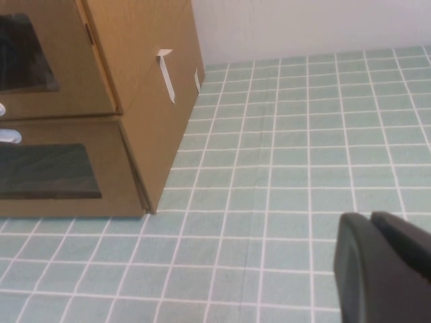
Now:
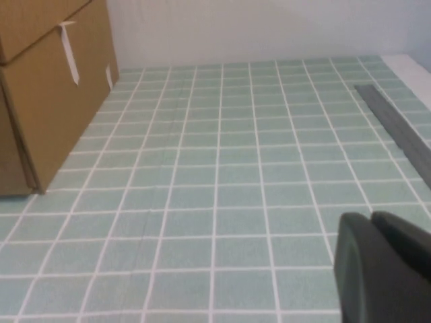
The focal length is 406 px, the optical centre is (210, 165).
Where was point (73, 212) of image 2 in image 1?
[182, 235]
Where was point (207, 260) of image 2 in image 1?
[306, 297]
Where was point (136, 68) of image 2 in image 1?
[220, 64]
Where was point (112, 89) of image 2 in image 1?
[200, 92]
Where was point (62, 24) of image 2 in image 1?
[161, 54]
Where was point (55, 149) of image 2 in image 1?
[160, 170]
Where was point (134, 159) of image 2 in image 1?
[229, 178]
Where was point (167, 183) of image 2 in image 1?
[262, 207]
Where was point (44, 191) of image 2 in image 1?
[155, 211]
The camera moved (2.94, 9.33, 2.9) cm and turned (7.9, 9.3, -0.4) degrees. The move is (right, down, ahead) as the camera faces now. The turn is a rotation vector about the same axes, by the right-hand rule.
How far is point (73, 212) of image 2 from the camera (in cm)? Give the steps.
Match in image 1: (182, 235)
Lens distortion: small
Corrected for the turn = (182, 235) rotated by (-7.9, -9.3, 0.4) degrees = (111, 297)
Disparity in y = 297 - 212 = 85 px
Pixels from centre = 297 - 165 = 132 px
Depth = (focal length · move down - pixels from centre · move ahead) / disparity = (406 · 9.33 - 132 · 2.9) / 85 = (3787.98 - 382.8) / 85 = 3405.18 / 85 = 40.1 cm
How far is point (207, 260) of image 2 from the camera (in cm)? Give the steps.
Match in image 1: (306, 297)
Lens distortion: small
Corrected for the turn = (306, 297) rotated by (-7.9, -9.3, 0.4) degrees = (241, 358)
Disparity in y = 358 - 260 = 98 px
Pixels from centre = 358 - 165 = 193 px
Depth = (focal length · move down - pixels from centre · move ahead) / disparity = (406 · 9.33 - 193 · 2.9) / 98 = (3787.98 - 559.7) / 98 = 3228.28 / 98 = 32.9 cm
